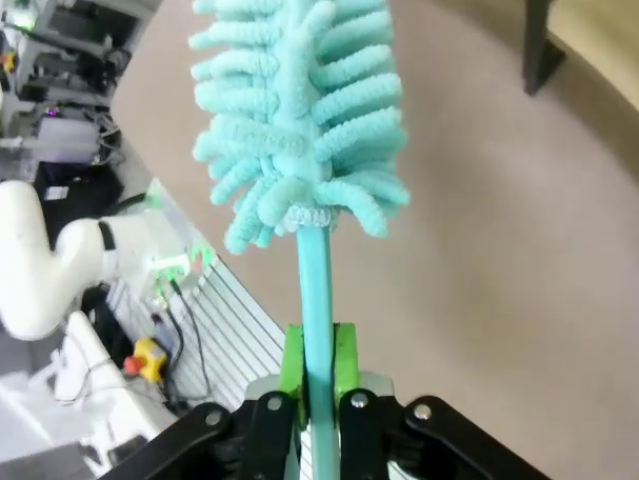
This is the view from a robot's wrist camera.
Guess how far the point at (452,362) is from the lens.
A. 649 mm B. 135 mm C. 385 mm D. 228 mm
C
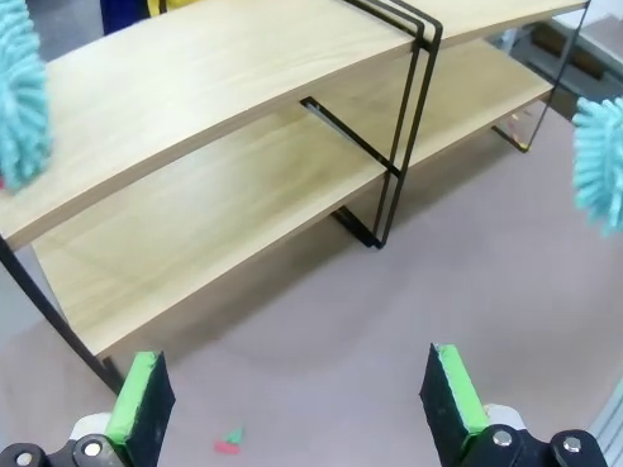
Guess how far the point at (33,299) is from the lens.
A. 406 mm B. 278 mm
B
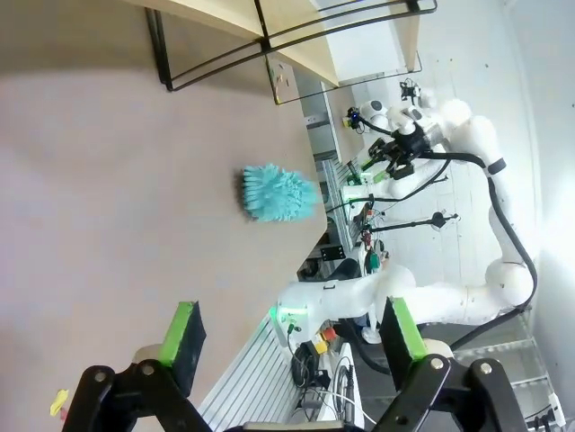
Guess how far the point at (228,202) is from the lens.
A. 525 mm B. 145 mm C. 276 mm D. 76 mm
A
